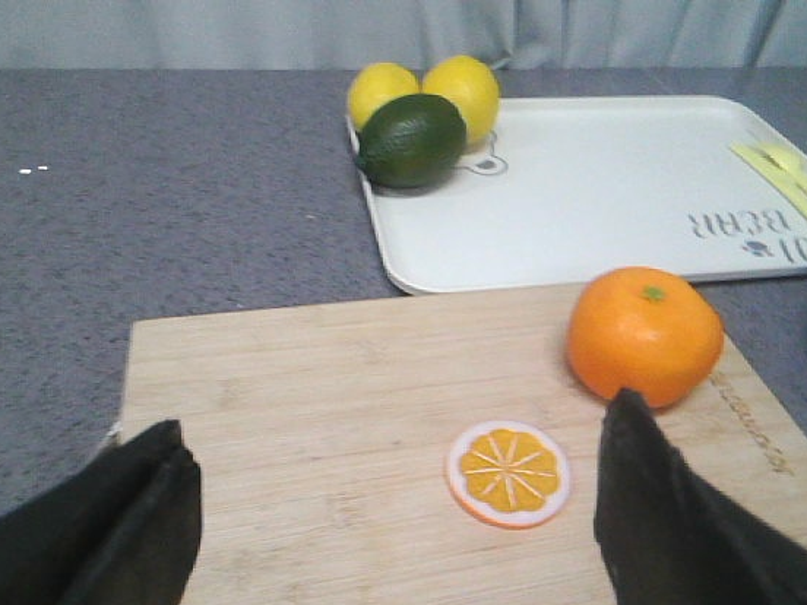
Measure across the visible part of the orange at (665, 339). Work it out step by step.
Real span: about 7.2 cm
Opposite edges: (570, 322), (721, 350)
Apparent span = sqrt((721 - 570)^2 + (350 - 322)^2) = 154 px
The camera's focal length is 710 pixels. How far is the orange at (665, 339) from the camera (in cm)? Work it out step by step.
Depth = focal length * real span / apparent span = 710 * 7.2 / 154 = 33.2 cm
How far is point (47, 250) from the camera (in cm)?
45.0
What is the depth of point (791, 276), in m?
0.485
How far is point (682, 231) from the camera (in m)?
0.519
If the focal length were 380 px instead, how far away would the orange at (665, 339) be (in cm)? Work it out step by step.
Depth = focal length * real span / apparent span = 380 * 7.2 / 154 = 17.8 cm
